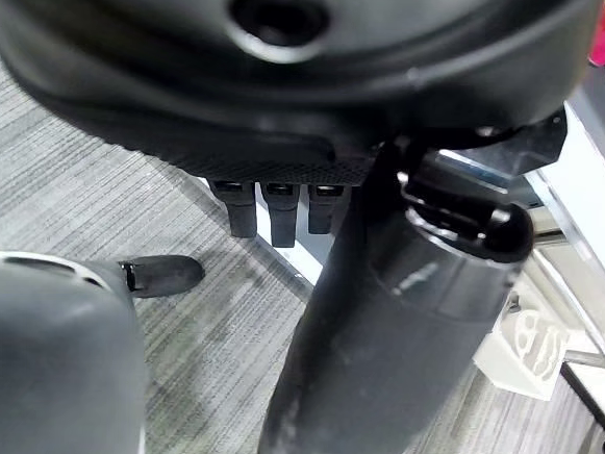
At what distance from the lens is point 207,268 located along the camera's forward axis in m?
0.605

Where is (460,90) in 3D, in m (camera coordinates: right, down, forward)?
(0.027, -0.023, 0.054)

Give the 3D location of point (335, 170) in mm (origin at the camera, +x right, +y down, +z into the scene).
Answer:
(9, -14, 81)

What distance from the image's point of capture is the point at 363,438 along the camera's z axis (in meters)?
0.092

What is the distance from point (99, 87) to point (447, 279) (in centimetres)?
7.5

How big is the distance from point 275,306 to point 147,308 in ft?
0.758

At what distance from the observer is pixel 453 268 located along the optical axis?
66mm

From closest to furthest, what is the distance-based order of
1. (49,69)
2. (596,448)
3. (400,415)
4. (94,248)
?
(49,69), (400,415), (94,248), (596,448)

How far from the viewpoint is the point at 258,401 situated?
606 mm

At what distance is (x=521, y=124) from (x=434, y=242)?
2.8 centimetres

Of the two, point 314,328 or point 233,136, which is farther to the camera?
point 314,328

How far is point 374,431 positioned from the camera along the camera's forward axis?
0.091 meters

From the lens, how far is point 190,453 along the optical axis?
0.548m

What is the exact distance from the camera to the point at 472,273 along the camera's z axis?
0.066 meters

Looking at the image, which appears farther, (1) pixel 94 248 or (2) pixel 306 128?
(1) pixel 94 248

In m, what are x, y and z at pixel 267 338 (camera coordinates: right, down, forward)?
(-0.070, 0.224, 0.629)

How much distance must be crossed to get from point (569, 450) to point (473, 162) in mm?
1442

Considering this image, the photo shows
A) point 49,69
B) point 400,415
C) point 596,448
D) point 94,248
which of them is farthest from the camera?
point 596,448

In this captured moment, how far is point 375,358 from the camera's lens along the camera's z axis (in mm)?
82

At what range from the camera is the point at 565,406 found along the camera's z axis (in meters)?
0.990

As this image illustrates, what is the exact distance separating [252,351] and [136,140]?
0.611 m

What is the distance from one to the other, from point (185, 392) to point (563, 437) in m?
1.199

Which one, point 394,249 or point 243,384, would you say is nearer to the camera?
point 394,249
